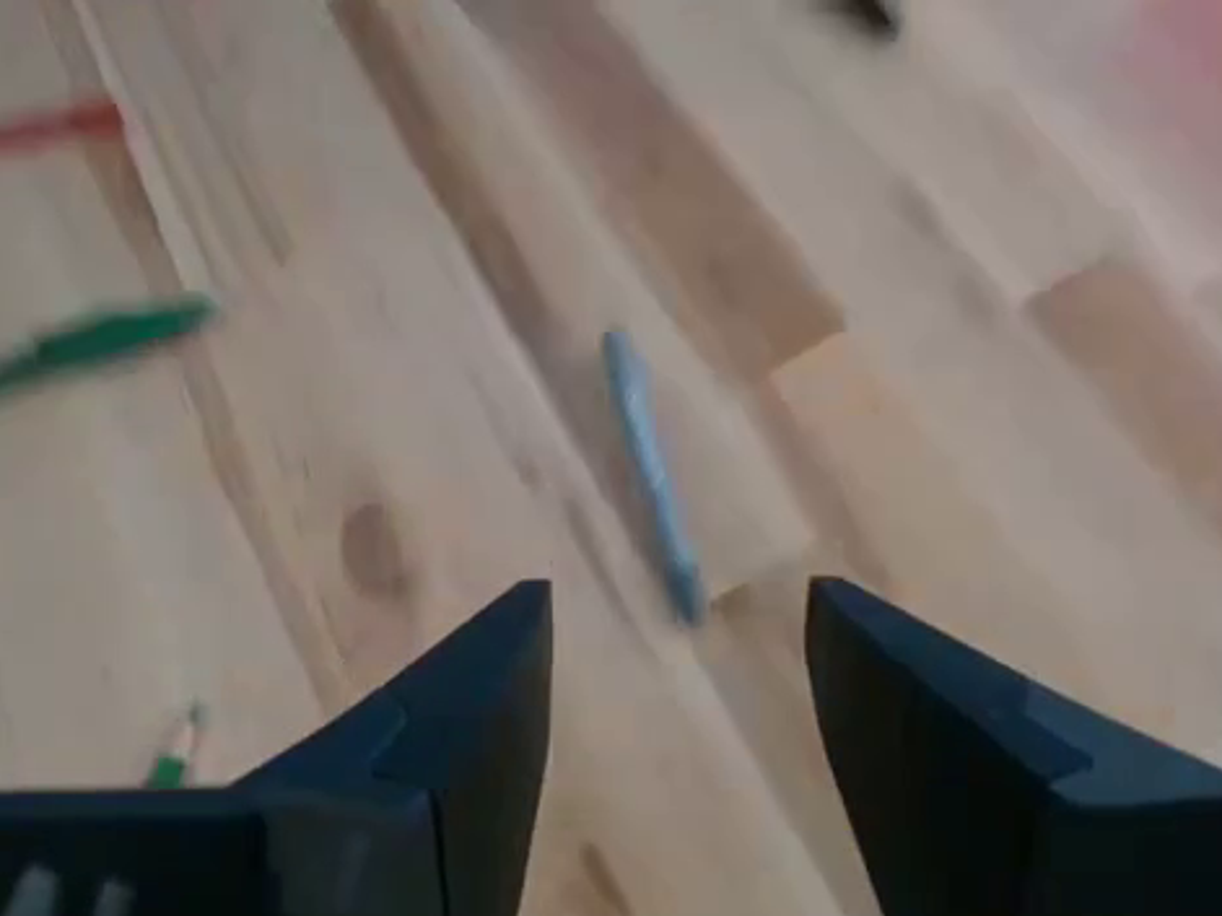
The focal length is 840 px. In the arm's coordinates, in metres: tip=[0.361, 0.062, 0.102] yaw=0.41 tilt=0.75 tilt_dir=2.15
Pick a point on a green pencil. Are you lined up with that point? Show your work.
Green pencil: at (175, 756)
Spot straight below the gripper: (720, 704)
Gap right in the image ≈ -0.144 m
Gap up in the image ≈ -0.013 m
Image right, in the arm's axes = (cos(yaw), sin(yaw)) = (cos(0.41), sin(0.41)) = (0.917, 0.399)
Image up, in the arm's axes = (-sin(yaw), cos(yaw)) = (-0.399, 0.917)
Move = gap right × image right + gap up × image up = -0.144 × (0.917, 0.399) + (-0.013) × (-0.399, 0.917) = (-0.127, -0.069) m
New position = tip + move = (0.361, 0.062) + (-0.127, -0.069) = (0.234, -0.007) m
Distance to move = √((-0.127)² + (-0.069)²) = 0.145 m
Lined up (within 0.02 m)? 0.145 ≥ 0.02, so no
